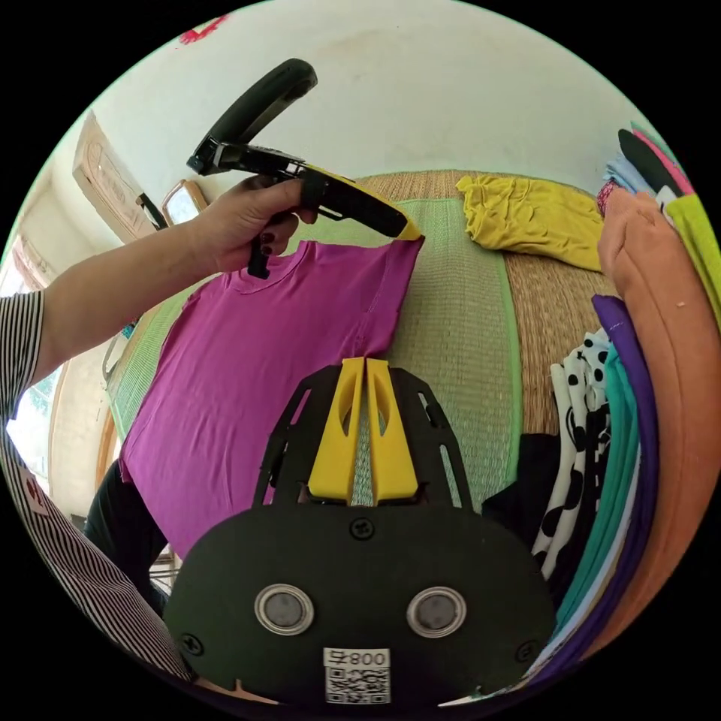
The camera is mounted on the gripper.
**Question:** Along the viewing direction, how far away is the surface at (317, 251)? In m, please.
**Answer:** 0.329

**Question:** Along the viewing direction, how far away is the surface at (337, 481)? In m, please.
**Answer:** 0.061

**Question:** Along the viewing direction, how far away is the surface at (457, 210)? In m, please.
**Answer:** 0.296

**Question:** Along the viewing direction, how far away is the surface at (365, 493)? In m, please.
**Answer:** 0.159

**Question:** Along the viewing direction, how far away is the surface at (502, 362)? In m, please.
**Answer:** 0.177

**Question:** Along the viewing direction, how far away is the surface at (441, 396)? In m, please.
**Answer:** 0.180

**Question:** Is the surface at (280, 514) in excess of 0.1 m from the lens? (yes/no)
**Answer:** No

